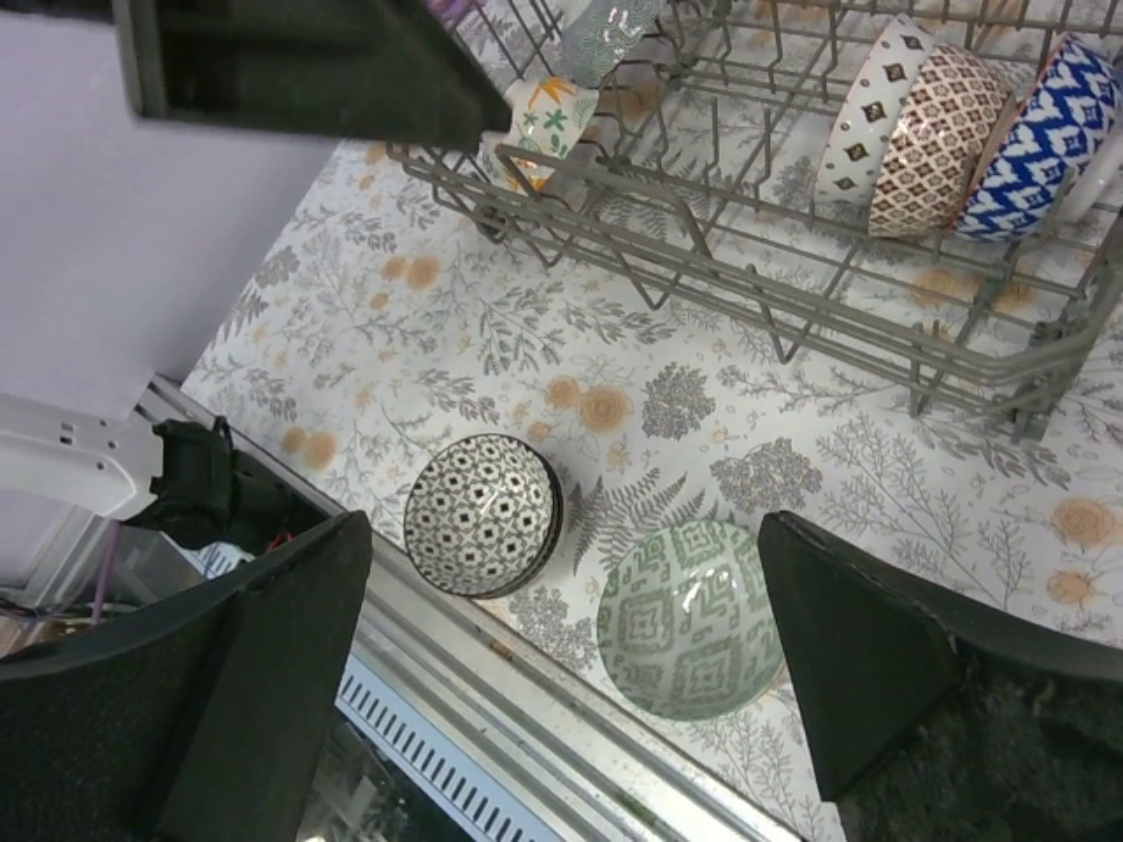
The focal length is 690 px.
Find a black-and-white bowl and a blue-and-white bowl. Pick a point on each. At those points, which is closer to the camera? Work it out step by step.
Black-and-white bowl: at (485, 500), depth ≈ 48.4 cm
Blue-and-white bowl: at (1071, 109), depth ≈ 33.9 cm
Depths: 33.9 < 48.4
Closer: blue-and-white bowl
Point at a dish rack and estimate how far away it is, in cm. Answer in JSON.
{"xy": [641, 214], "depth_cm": 59.6}
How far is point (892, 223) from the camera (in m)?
0.42
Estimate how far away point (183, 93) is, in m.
0.17
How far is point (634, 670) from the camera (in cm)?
40.9
